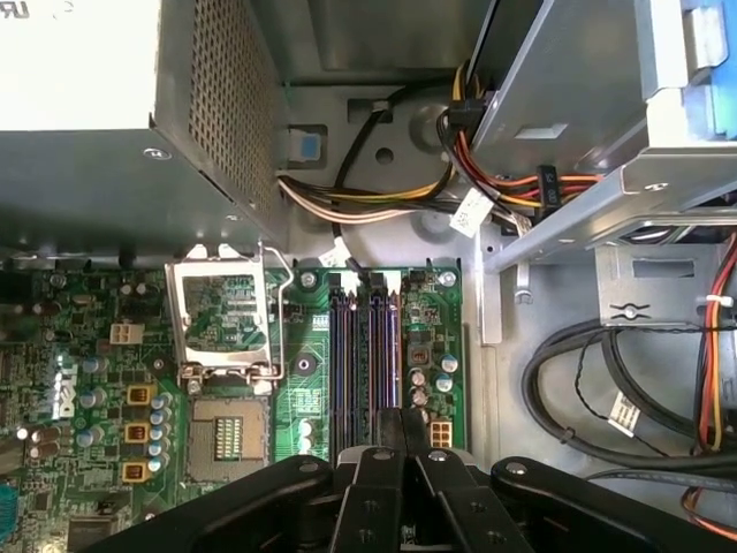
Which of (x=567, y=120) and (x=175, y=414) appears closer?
(x=567, y=120)

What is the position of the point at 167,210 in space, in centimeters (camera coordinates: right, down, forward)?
(-7.2, -2.6, 16.1)

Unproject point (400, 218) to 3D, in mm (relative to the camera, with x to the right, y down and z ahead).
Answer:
(17, -35, 250)

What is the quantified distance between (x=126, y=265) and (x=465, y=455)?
210mm

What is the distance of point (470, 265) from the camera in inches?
9.62

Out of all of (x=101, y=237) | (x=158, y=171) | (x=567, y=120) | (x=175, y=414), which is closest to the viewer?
(x=158, y=171)

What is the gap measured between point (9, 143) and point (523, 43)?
13.9cm

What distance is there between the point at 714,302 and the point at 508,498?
145 millimetres

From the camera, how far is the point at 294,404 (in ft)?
0.750

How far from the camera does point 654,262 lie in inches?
7.60

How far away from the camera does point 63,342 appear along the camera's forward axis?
232mm

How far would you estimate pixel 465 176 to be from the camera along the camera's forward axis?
0.198 metres

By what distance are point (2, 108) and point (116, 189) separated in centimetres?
4.1

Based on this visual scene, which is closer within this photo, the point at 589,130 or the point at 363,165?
the point at 589,130

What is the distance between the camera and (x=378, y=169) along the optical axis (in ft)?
0.829

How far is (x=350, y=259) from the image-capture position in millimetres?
232

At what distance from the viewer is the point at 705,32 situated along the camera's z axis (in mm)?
93
